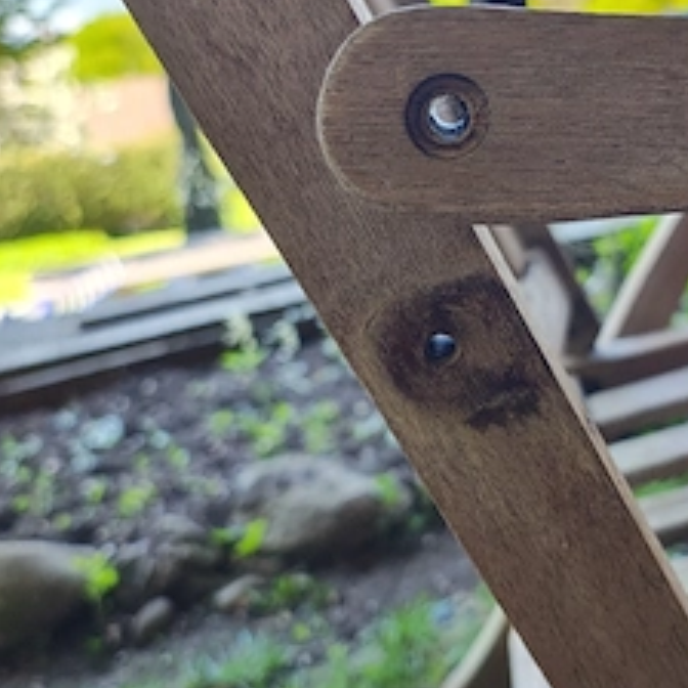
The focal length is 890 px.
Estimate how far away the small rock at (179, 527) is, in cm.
115.0
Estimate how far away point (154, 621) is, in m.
0.952
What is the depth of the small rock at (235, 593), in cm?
102.0
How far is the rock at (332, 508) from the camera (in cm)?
116.0
